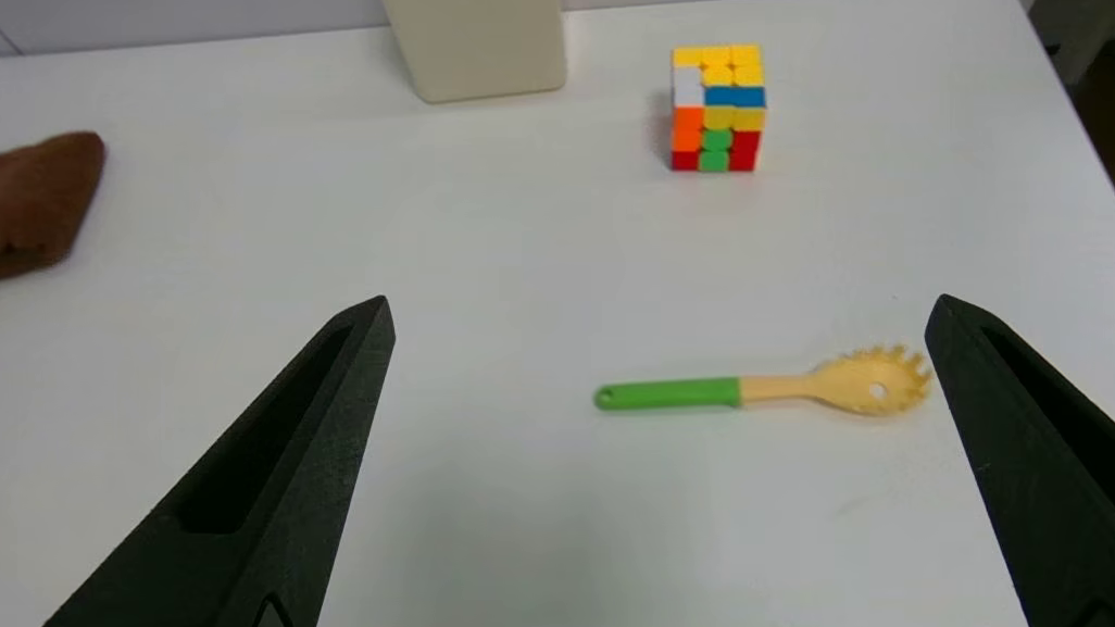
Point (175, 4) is 3.3 centimeters above the table.
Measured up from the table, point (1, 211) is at 3.8 centimeters.
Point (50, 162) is 3.2 centimeters above the table.
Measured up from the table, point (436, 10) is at 7.4 centimeters.
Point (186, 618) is 29.5 centimeters above the table.
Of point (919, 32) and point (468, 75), point (919, 32) is lower.
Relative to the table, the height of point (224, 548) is 29.0 centimeters.
